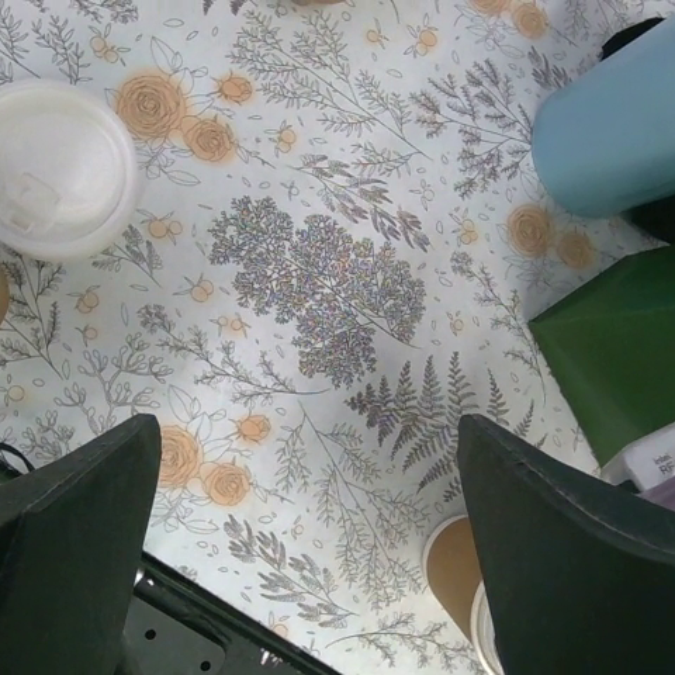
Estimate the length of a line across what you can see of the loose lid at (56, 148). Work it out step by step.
True size ≈ 9.2 cm
Edge pixels: (3, 242), (88, 93)
Apparent size = sqrt((88 - 3)^2 + (242 - 93)^2) = 172 px
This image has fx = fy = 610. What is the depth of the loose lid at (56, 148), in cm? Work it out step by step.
Depth = focal length * true size / apparent size = 610 * 9.2 / 172 = 32.6 cm
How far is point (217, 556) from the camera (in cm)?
38.2
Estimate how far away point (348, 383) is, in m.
0.408
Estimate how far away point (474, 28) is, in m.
0.441
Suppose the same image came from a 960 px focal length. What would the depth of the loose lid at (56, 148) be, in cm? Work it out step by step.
Depth = focal length * true size / apparent size = 960 * 9.2 / 172 = 51.3 cm
